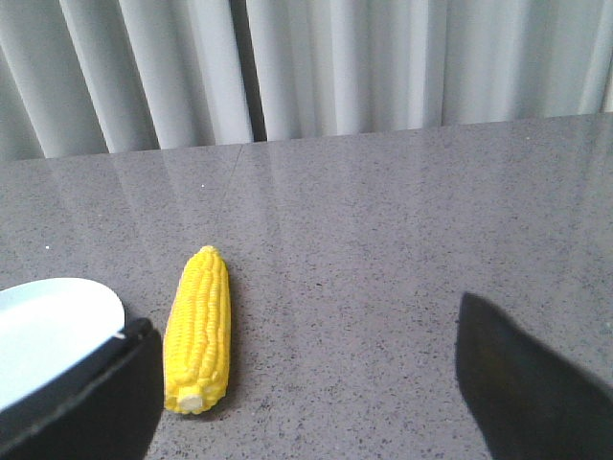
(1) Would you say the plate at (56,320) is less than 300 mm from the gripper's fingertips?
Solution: no
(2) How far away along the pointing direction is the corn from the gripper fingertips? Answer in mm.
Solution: 191 mm
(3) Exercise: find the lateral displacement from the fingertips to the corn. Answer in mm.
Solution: left: 81 mm
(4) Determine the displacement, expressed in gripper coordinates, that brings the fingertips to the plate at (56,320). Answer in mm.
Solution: left: 231 mm; down: 168 mm; forward: 274 mm
